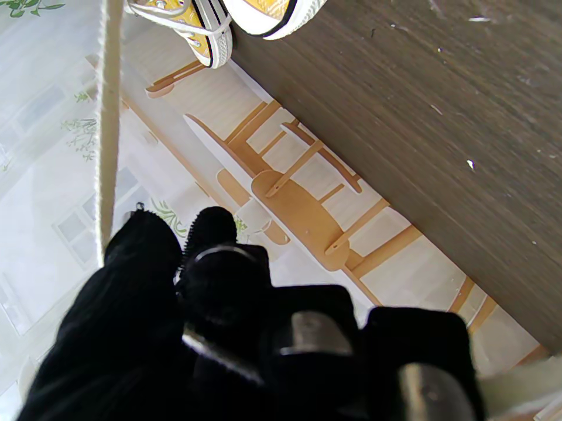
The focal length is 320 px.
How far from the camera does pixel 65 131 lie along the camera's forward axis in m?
0.487

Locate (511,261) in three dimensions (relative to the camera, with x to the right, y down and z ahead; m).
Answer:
(0.189, 0.043, 0.281)

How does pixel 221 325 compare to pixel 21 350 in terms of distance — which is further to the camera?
pixel 21 350

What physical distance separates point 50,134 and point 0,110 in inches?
4.63

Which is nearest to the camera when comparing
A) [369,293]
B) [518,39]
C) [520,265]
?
[518,39]

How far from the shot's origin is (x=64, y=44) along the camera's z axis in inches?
20.83

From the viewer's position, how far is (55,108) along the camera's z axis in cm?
49.8

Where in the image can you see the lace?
[108, 123]

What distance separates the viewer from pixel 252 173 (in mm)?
447

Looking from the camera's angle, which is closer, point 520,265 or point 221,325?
point 221,325

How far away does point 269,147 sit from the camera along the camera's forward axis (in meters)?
0.451

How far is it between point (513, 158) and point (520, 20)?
85 millimetres

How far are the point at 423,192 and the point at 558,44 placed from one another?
198 mm

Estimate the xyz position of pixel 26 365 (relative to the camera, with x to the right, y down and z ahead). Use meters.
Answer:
(-0.381, 0.232, 0.427)

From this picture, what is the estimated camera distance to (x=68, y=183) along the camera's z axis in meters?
0.471

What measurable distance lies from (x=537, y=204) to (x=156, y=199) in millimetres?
418

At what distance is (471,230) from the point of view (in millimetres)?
299

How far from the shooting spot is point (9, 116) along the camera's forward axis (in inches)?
19.80
